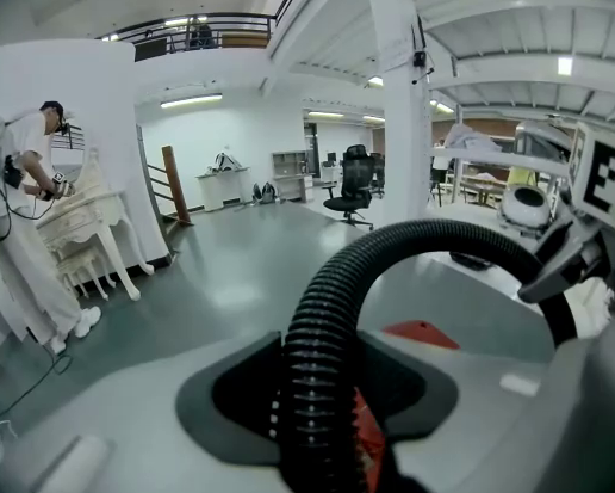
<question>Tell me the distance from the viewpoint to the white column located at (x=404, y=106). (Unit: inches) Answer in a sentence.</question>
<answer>The white column located at (x=404, y=106) lies at roughly 33.9 inches from the camera.</answer>
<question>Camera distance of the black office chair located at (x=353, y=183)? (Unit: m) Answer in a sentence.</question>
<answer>From the lens, the black office chair located at (x=353, y=183) is about 2.400 metres away.</answer>
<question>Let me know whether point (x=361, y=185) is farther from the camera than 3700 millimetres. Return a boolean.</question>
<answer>false</answer>
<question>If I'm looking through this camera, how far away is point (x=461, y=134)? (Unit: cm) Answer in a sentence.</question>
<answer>The range from the camera to point (x=461, y=134) is 80.1 centimetres.</answer>
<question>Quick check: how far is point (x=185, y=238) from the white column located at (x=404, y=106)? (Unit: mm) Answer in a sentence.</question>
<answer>The distance of point (x=185, y=238) from the white column located at (x=404, y=106) is about 2676 millimetres.</answer>
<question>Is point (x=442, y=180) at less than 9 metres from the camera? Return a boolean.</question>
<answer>true</answer>
